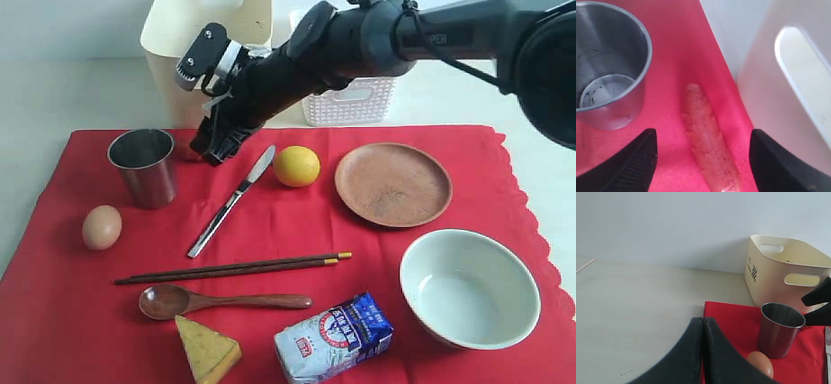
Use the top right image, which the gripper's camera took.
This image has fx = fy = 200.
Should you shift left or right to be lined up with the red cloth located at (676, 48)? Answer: Left.
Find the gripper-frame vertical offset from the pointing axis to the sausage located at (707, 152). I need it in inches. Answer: 1.3 inches down.
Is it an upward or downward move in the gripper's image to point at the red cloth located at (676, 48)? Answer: Up.
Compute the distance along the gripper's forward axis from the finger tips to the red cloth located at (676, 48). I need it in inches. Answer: 4.6 inches.
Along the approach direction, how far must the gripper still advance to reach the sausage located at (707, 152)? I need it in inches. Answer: 1.3 inches.
